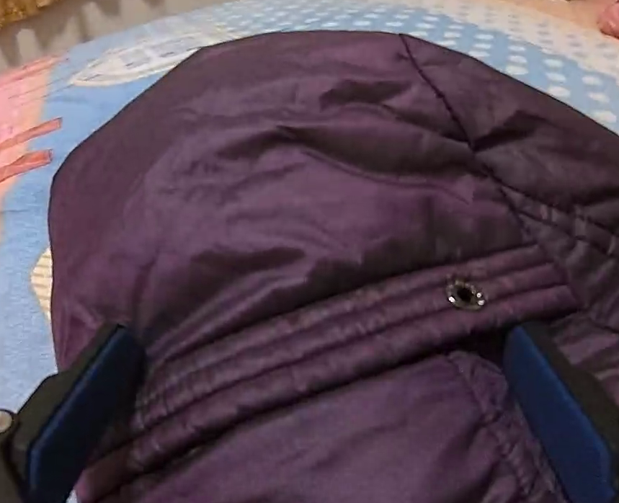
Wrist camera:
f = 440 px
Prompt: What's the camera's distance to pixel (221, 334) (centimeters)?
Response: 11.4 cm

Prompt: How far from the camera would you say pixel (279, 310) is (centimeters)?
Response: 11.7 cm

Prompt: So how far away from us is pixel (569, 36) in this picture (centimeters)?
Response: 67.3 cm

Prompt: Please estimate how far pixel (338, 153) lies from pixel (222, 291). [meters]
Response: 0.063 m

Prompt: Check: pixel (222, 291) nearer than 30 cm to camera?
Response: yes

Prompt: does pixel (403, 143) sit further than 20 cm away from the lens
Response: no

